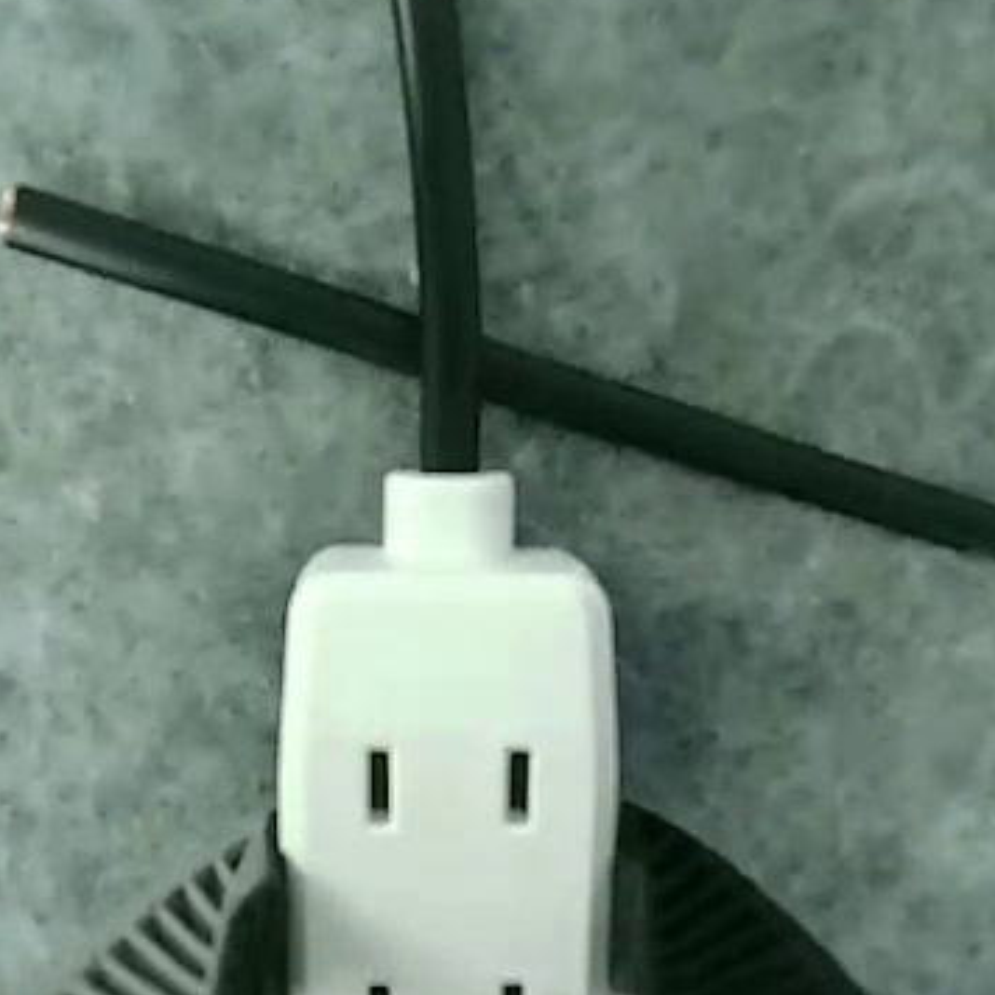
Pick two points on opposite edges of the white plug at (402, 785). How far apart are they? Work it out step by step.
Real size ≈ 2.9 cm
Edges: (280, 785), (616, 785)
Size in the image = 616 − 280 = 336 px
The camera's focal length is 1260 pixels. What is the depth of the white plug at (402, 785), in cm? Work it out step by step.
Depth = focal length × real size / size in the image = 1260 × 2.9 / 336 = 10.9 cm
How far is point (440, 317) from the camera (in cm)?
11.1
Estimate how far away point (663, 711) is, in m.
0.128
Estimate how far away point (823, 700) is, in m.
0.129
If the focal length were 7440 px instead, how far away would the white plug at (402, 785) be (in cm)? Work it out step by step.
Depth = focal length × real size / size in the image = 7440 × 2.9 / 336 = 64.2 cm
